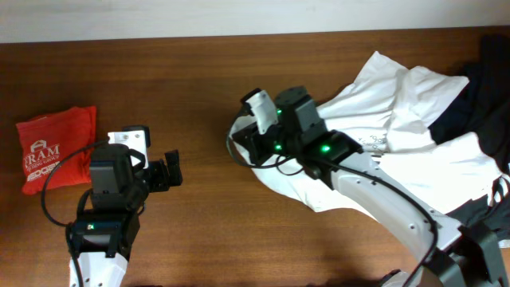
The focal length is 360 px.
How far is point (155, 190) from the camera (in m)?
0.684
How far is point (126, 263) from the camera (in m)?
0.522
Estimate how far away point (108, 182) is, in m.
0.536
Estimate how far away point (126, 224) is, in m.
0.524
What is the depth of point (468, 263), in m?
0.470
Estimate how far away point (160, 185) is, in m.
0.678
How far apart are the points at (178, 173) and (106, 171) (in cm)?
17.7
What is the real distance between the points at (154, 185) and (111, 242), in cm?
19.1
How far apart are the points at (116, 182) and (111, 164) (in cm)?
3.2
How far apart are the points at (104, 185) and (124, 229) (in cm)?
7.3
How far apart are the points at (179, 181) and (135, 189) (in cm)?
10.3
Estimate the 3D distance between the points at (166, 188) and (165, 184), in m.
0.009
